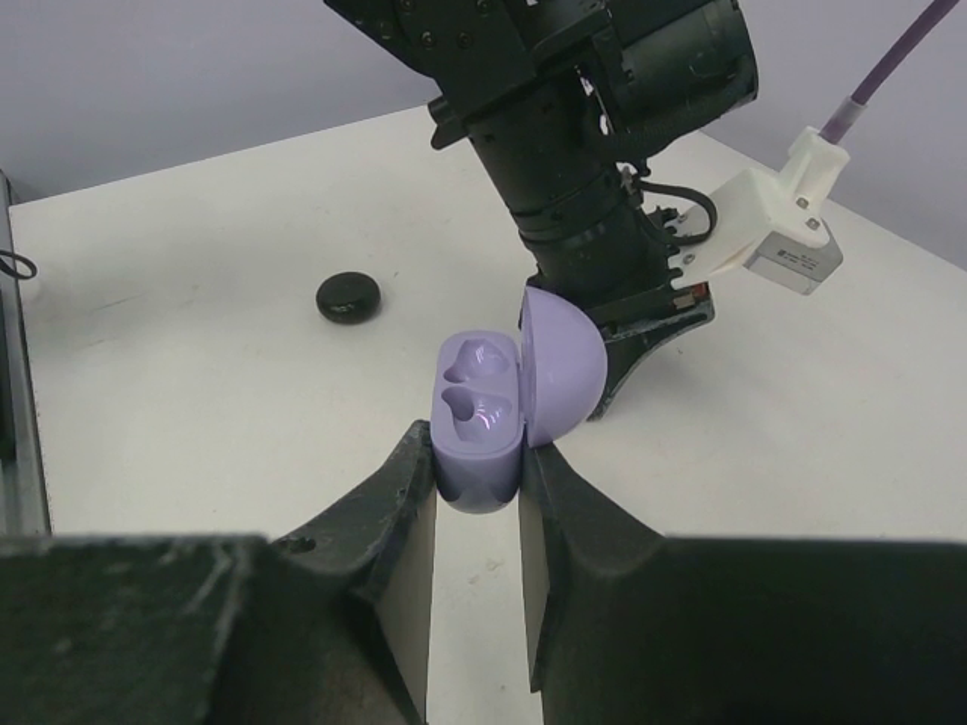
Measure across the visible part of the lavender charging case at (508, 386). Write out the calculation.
True size ≈ 4.6 cm
Edge pixels: (437, 465), (578, 310)
Apparent size = sqrt((578 - 437)^2 + (465 - 310)^2) = 210 px
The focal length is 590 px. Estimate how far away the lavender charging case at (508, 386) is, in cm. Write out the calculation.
Depth = focal length * true size / apparent size = 590 * 4.6 / 210 = 12.9 cm
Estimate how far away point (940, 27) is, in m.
0.482
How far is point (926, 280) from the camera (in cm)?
50.0
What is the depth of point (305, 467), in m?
0.362
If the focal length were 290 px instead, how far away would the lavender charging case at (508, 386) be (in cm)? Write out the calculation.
Depth = focal length * true size / apparent size = 290 * 4.6 / 210 = 6.4 cm
